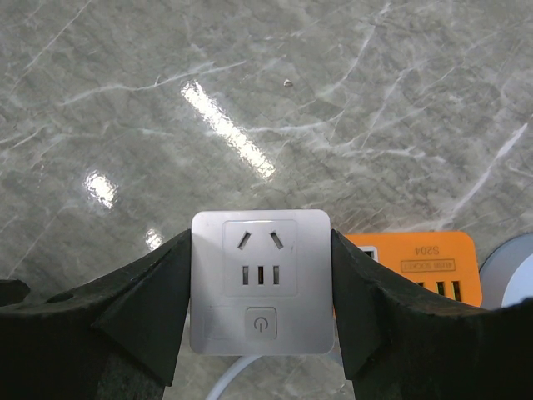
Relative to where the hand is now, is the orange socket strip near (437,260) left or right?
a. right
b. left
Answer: a
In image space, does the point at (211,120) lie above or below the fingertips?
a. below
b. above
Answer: b
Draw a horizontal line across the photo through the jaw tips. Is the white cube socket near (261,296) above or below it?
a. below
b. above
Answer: a
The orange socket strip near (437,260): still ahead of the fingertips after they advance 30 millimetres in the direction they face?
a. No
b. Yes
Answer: a
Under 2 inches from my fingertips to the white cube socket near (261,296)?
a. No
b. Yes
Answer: b
